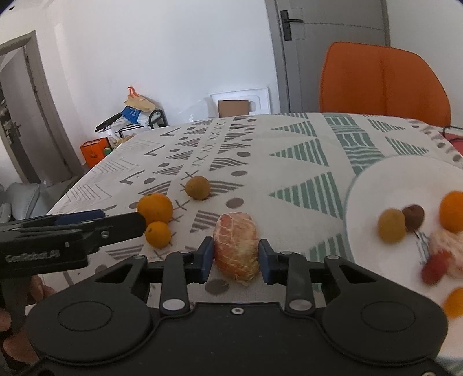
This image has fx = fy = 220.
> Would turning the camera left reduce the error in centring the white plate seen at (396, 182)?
no
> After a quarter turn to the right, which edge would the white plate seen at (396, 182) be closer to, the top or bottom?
bottom
